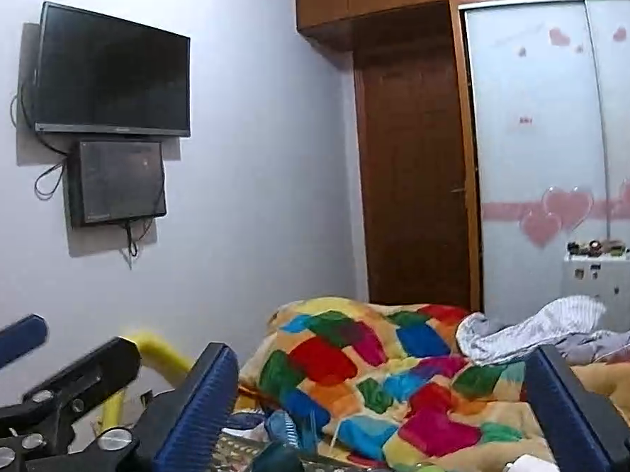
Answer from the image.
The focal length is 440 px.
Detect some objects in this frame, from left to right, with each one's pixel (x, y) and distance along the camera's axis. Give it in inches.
1. wall-mounted television: [96, 73]; 48.1 in
2. brown wooden door: [413, 171]; 123.4 in

